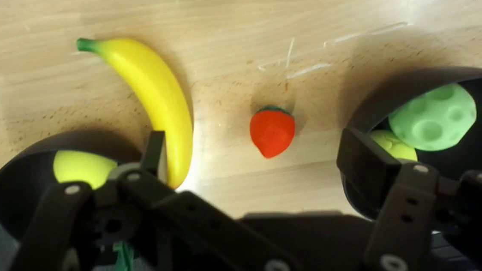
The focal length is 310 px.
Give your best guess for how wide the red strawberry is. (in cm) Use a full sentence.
The span of the red strawberry from edge to edge is 4.3 cm.
